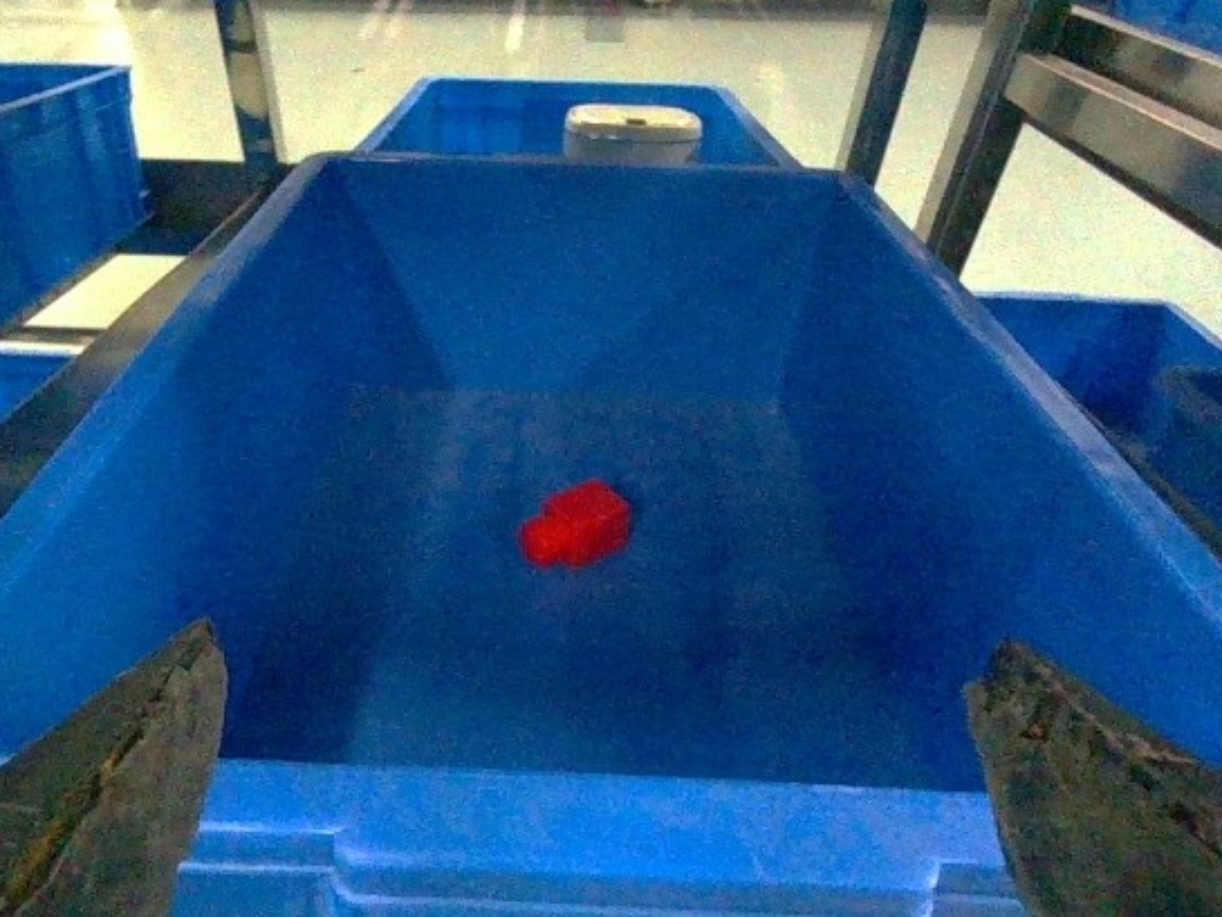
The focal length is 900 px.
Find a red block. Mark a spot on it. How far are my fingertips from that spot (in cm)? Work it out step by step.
Where the fingertips would meet: pixel (602, 654), depth ~ 10.1 cm
Red block: pixel (577, 523), depth ~ 49.3 cm
Ahead = object depth - fingertip depth = 49.3 - 10.1 = 39.2 cm
Right of the fingertips ~ 2.1 cm
Down from the fingertips ~ 1.7 cm
Total distance = sqrt(ahead**2 + right**2 + down**2) = sqrt(39.2**2 + 2.1**2 + 1.7**2) = 39.3 cm
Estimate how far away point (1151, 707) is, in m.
0.26
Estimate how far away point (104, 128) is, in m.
0.93
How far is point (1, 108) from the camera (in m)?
0.75
